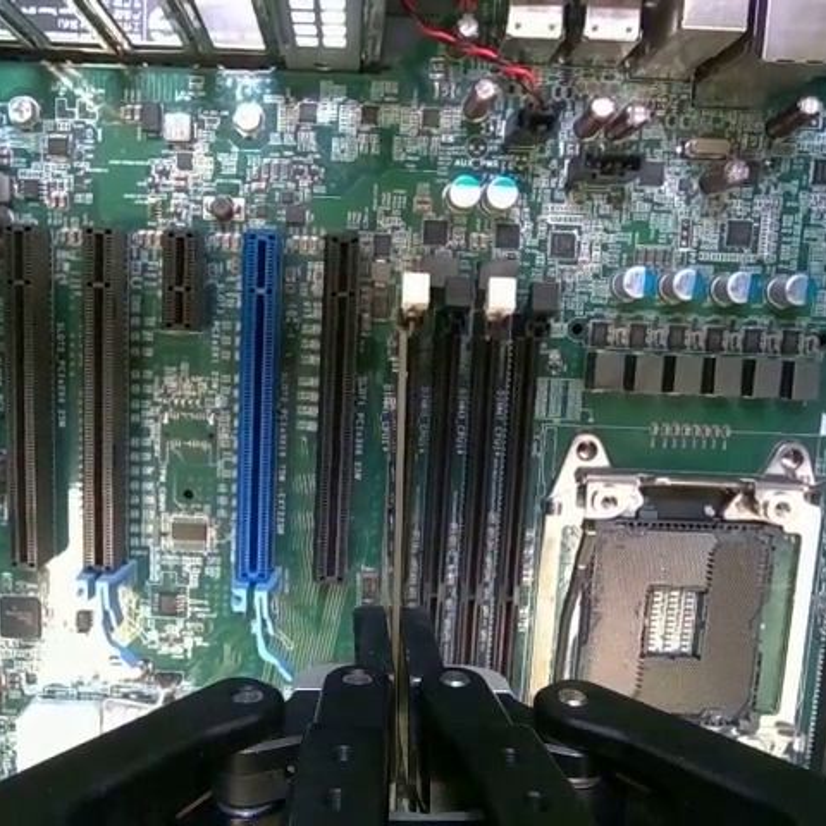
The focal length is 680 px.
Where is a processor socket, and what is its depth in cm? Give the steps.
Position in the image: (671, 594)
Edges: (538, 573), (812, 600)
Apparent size = √((812 - 538)² + (600 - 573)²) = 275 px
True size ≈ 7.8 cm
Depth = focal length × true size / apparent size = 680 × 7.8 / 275 = 19.3 cm
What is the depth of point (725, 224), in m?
0.176
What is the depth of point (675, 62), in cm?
16.2
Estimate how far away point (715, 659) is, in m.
0.188
